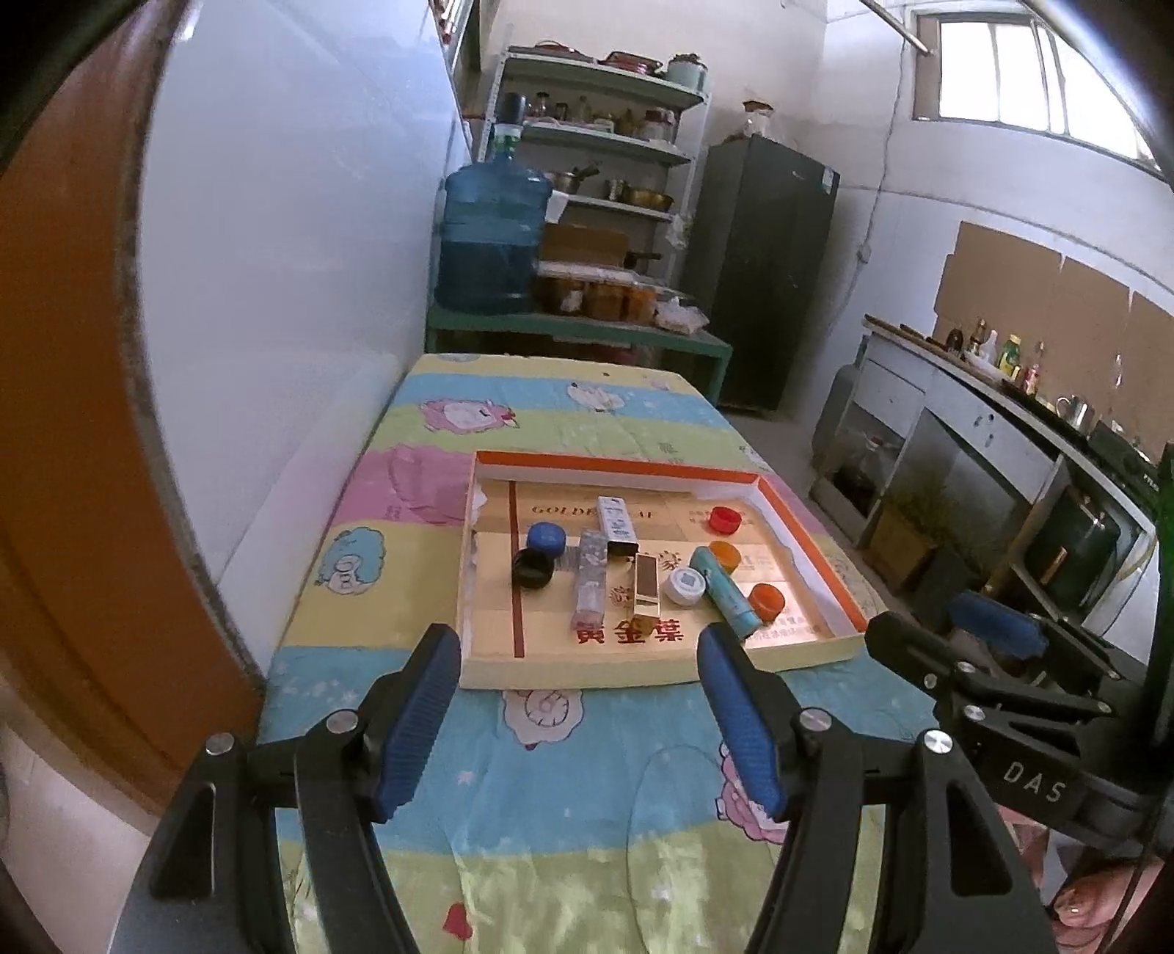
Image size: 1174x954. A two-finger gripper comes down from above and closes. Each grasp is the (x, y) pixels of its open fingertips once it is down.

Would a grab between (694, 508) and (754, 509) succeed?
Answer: No

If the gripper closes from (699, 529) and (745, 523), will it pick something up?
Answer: Yes

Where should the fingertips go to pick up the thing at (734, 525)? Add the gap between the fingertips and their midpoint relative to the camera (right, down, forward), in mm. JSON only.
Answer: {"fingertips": [[699, 516], [746, 536]], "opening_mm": 50, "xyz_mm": [134, 13, 416]}

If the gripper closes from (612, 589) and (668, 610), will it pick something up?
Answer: Yes

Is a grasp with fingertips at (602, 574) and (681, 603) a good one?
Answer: No

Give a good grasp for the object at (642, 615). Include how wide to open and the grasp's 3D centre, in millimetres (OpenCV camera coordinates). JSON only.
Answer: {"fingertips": [[614, 595], [666, 603]], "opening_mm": 39, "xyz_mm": [42, 62, 317]}

